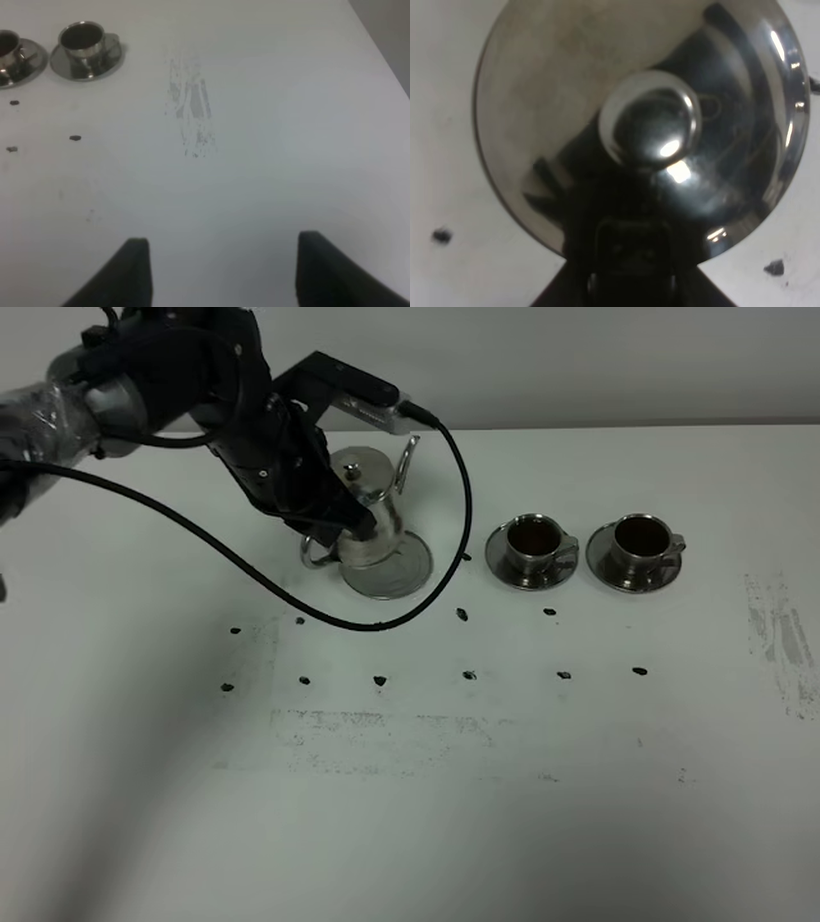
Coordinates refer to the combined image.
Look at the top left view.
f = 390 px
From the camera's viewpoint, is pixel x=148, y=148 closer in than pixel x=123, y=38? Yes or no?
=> yes
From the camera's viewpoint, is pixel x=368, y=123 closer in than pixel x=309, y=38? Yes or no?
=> yes
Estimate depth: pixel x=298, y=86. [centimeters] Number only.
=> 48.7
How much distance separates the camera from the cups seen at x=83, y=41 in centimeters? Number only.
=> 49.9
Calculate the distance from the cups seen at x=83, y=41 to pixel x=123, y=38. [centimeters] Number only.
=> 6.6
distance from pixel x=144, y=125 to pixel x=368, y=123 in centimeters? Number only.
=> 25.7
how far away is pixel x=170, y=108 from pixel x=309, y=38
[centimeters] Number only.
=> 22.4
